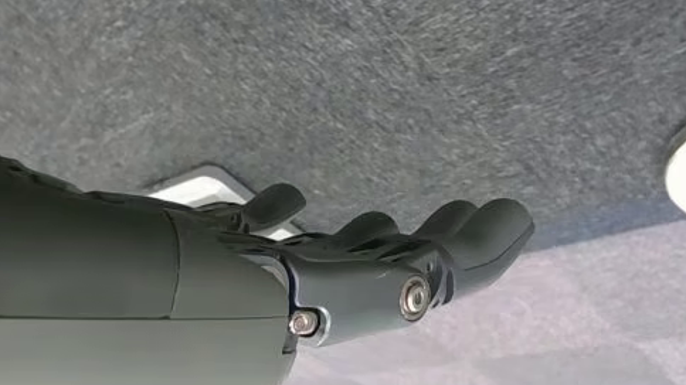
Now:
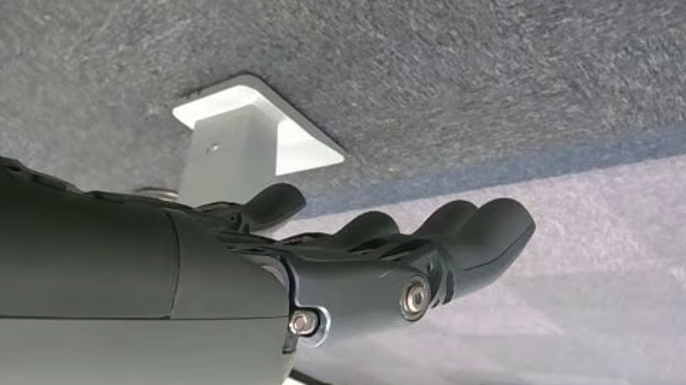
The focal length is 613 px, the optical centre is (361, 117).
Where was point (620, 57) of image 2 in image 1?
[568, 139]
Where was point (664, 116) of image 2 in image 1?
[614, 194]
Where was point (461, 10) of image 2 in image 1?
[416, 100]
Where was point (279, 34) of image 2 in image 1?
[242, 126]
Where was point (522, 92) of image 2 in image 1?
[479, 175]
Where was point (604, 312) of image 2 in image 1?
out of view
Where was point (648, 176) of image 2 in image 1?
[606, 251]
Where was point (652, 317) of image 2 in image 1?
out of view
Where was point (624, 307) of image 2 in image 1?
out of view
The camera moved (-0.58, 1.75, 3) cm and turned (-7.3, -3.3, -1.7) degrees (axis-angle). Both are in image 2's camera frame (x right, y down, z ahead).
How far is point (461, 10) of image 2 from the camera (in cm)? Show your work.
Same point in image 1: (416, 100)
Lens distortion: small
Corrected for the turn = (416, 100) rotated by (7.3, 3.3, 1.7) degrees = (454, 23)
Shift in y = 23 - 10 = 13 px
Pixels from centre = 23 - 117 = -94 px
Depth = (focal length * move down - pixels from centre * move ahead) / shift = (613 * 1.75 - (-94) * 3) / 13 = (1072.75 - (-282)) / 13 = 1354.75 / 13 = 104.2 cm
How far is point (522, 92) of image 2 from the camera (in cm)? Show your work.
Same point in image 1: (479, 175)
Lens distortion: small
Corrected for the turn = (479, 175) rotated by (7.3, 3.3, 1.7) degrees = (515, 101)
Shift in y = 101 - 92 = 9 px, too small to triangulate
Estimated depth ≈ 120.8 cm
